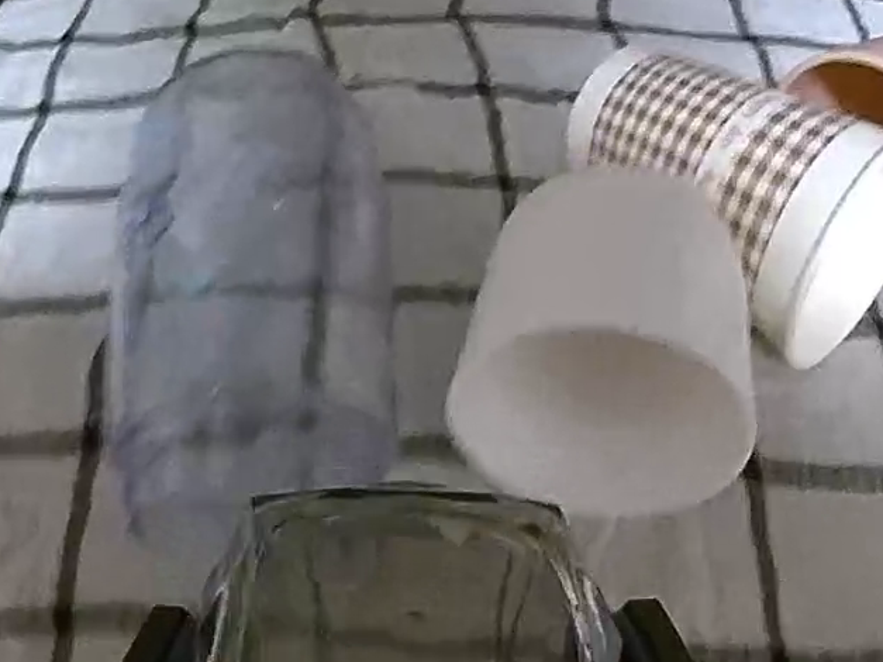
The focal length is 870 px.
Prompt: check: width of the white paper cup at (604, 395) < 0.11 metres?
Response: yep

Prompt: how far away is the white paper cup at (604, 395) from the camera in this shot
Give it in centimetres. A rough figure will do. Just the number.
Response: 18

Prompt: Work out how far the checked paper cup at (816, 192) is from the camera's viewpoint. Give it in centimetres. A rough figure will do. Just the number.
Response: 19

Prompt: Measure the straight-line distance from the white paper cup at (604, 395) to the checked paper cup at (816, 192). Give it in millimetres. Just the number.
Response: 76

